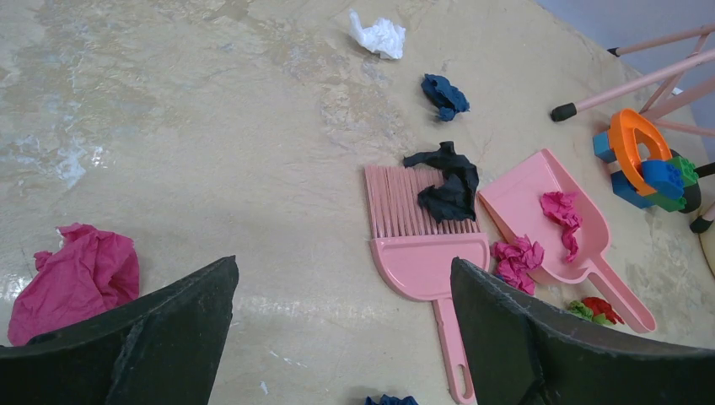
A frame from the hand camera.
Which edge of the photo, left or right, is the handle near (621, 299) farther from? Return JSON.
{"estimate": "left"}

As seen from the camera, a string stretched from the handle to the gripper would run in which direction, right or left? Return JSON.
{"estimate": "left"}

